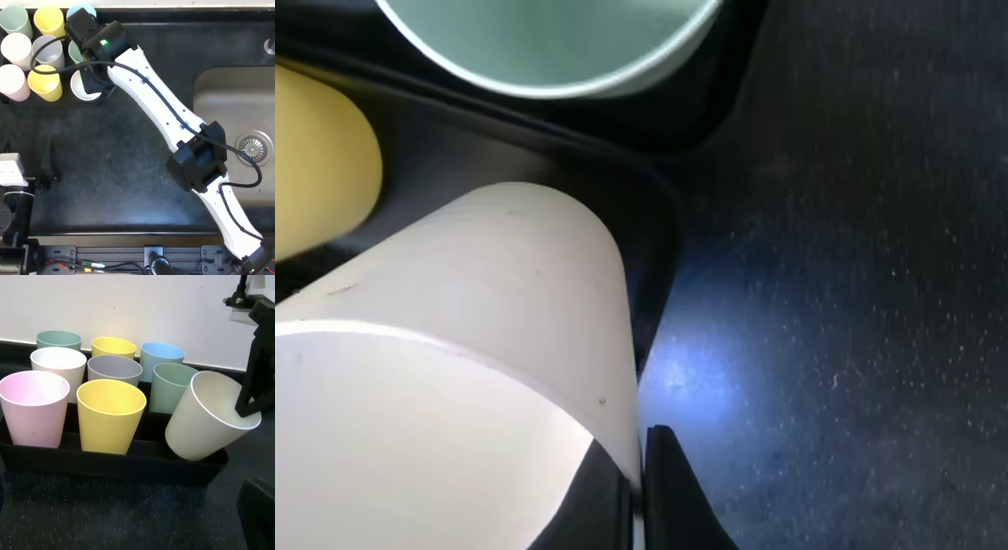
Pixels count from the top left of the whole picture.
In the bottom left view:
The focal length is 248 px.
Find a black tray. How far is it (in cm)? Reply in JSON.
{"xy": [97, 464], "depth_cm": 27.3}
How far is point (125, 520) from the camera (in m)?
0.246
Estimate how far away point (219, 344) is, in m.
0.460
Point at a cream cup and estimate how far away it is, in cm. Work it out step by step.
Location: (204, 420)
Edge pixels: (185, 389), (226, 445)
Size in pixels = √((226 − 185)² + (445 − 389)²) = 69 px
Physical size ≈ 7.0 cm
Distance = focal length × physical size ÷ size in pixels = 248 × 7.0 ÷ 69 = 25.2 cm
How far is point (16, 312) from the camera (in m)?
0.449
